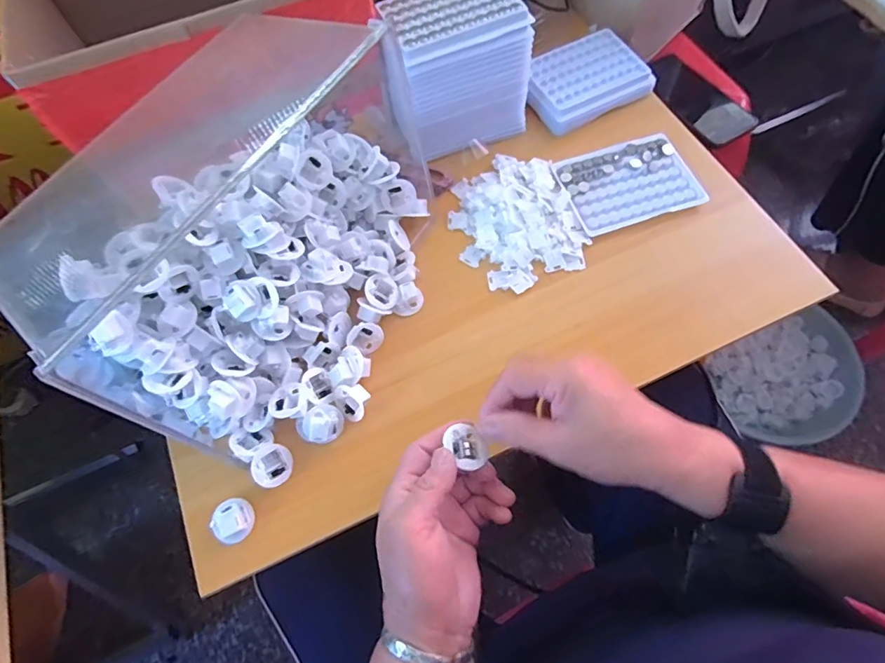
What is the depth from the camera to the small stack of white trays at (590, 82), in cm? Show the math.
Edges: (530, 106), (637, 55)
Real span parallel to the image plane ≈ 13.2 cm
Span in the image = √((637 − 530)² + (106 − 55)²) = 119 px
Focal length ≈ 500 px
Depth = focal length × real span / span in the image = 500 × 13.2 / 119 = 55.5 cm
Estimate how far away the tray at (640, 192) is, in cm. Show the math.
Edges: (570, 203), (689, 167)
Real span parallel to the image plane ≈ 12.6 cm
Span in the image = √((689 − 570)² + (203 − 167)²) = 124 px
Depth = focal length × real span / span in the image = 500 × 12.6 / 124 = 50.8 cm
